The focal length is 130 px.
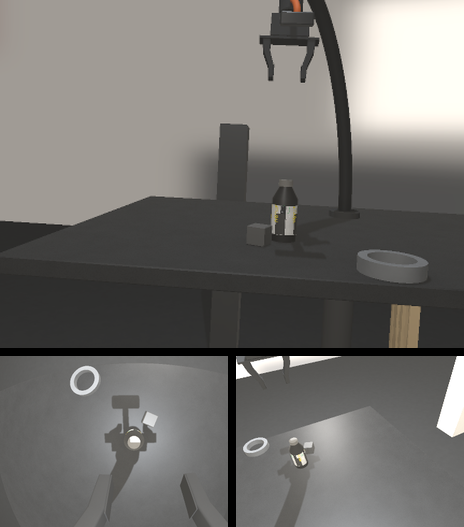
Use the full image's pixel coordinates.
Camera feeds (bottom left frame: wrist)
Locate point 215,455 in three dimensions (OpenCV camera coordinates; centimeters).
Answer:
(38.3, 5.6, 39.0)

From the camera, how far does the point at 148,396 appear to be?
403 mm

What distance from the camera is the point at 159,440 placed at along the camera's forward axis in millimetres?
417

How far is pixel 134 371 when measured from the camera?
0.40 m

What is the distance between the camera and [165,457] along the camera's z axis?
421mm

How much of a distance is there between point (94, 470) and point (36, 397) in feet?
1.26

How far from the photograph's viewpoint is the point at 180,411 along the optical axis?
0.39m

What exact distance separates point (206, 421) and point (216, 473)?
0.22 meters

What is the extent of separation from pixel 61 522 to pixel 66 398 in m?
0.57

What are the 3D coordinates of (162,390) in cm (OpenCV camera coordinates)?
(15.9, -17.1, 39.3)

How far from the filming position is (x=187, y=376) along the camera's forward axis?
370mm

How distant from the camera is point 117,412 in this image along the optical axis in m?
0.43

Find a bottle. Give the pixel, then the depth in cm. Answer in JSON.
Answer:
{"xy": [134, 439], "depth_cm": 30.3}

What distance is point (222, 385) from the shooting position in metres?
0.35

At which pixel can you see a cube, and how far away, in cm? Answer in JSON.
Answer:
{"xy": [149, 419], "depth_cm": 37.6}

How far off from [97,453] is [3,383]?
2.43 metres
